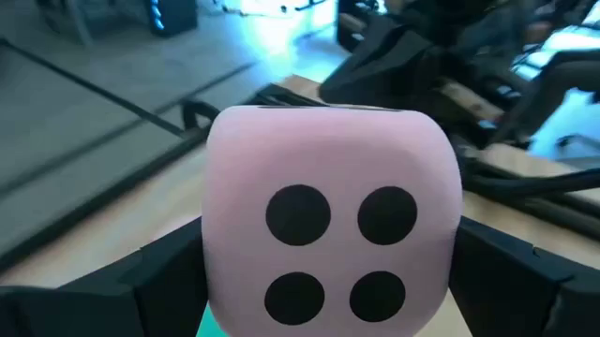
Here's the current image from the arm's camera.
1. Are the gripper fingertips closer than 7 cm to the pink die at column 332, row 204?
Yes
